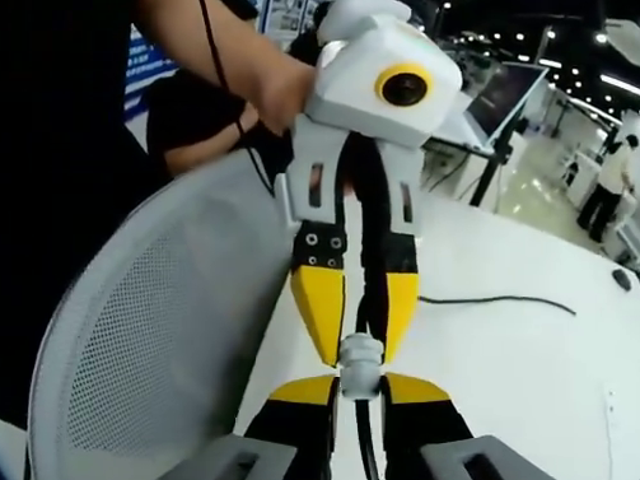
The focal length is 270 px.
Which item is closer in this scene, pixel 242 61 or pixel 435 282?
pixel 242 61

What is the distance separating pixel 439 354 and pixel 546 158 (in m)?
4.972

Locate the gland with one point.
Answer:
(360, 364)

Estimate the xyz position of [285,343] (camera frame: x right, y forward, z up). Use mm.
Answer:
(-41, 291, -117)

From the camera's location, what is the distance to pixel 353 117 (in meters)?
0.131

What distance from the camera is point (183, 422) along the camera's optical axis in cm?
20.0

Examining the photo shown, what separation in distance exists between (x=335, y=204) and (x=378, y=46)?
79 millimetres

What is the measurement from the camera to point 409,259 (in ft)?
0.452

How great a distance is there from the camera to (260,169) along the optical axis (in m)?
0.335

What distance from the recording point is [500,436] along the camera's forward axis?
0.201 metres

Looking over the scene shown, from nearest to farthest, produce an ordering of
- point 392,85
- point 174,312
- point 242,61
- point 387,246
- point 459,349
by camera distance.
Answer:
1. point 392,85
2. point 387,246
3. point 242,61
4. point 174,312
5. point 459,349

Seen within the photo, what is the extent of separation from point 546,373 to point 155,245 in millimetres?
529

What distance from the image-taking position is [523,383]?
0.823 feet

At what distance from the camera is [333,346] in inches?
4.59

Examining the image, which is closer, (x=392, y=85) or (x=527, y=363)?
(x=392, y=85)

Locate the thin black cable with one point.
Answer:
(370, 444)

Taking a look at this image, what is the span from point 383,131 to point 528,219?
2757 mm

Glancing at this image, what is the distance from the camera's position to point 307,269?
121 millimetres

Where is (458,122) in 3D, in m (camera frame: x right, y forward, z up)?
(0.365, 0.608, 0.321)
